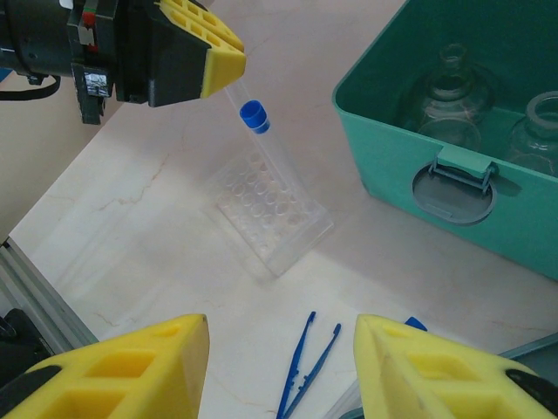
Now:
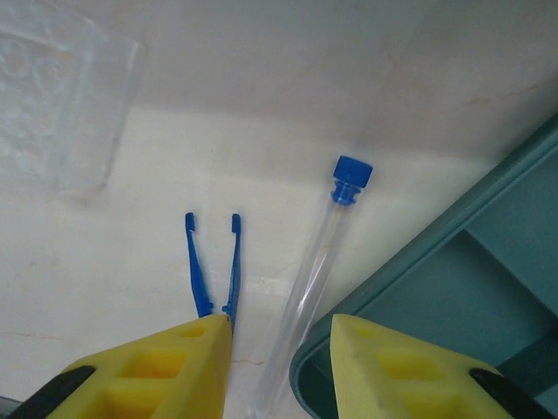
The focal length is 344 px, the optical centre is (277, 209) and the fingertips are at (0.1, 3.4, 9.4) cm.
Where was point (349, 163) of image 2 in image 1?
[415, 322]
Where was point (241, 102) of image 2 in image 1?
[368, 271]
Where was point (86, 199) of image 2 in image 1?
[263, 281]
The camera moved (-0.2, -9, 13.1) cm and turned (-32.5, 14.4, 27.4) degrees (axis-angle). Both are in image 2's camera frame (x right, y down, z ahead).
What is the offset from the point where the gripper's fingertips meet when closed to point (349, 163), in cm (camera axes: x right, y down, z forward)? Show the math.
Same point in image 1: (415, 322)
Lens distortion: small
With the camera's turn undone = (415, 322) rotated by (32.5, -14.4, -27.4) degrees = (313, 73)
Shift in y = 73 - 163 = -90 px
Pixels from centre = 73 - 209 = -136 px
Depth = (focal length * move down - pixels from centre * move ahead) / shift = (344 * (-9) - (-136) * 13.1) / (-90) = (-3096 - (-1781.6)) / (-90) = -1314.4 / (-90) = 14.6 cm
Right of the camera = (x - centre x) * depth / focal length = (349 - 277) * 14.6 / 344 = 3.1 cm
Down from the camera = (y - centre y) * depth / focal length = (163 - 209) * 14.6 / 344 = -2.0 cm
Offset = (right, down, depth) - fingertips = (3.1, -2.0, 14.6) - (0.1, 3.4, 9.4) = (3.0, -5.4, 5.2) cm
Between the fingers? no
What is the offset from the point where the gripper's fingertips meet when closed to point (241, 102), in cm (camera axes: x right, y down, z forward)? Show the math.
Same point in image 1: (368, 271)
Lens distortion: small
With the camera's turn undone = (368, 271) rotated by (32.5, -14.4, -27.4) degrees = (254, 44)
Shift in y = 44 - 102 = -58 px
Pixels from centre = 44 - 209 = -165 px
Depth = (focal length * move down - pixels from centre * move ahead) / shift = (344 * (-9) - (-165) * 13.1) / (-58) = (-3096 - (-2161.5)) / (-58) = -934.5 / (-58) = 16.1 cm
Right of the camera = (x - centre x) * depth / focal length = (241 - 277) * 16.1 / 344 = -1.7 cm
Down from the camera = (y - centre y) * depth / focal length = (102 - 209) * 16.1 / 344 = -5.0 cm
Offset = (right, down, depth) - fingertips = (-1.7, -5.0, 16.1) - (0.1, 3.4, 9.4) = (-1.8, -8.4, 6.7) cm
Between the fingers? no
